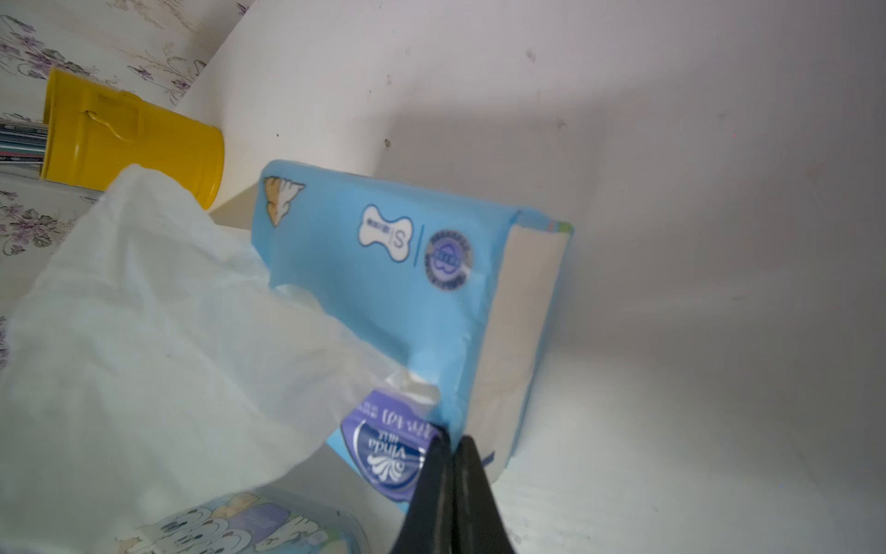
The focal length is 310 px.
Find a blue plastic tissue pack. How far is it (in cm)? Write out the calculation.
Position in the image: (432, 270)
Edges: (362, 475), (419, 188)
Size in pixels = √((419 − 362)² + (475 − 188)²) = 293 px
Physical size ≈ 8.8 cm
Distance from the camera = focal length × physical size / size in pixels = 310 × 8.8 / 293 = 9.3 cm
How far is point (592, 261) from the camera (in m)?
0.12
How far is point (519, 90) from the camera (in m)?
0.14
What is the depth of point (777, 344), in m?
0.09
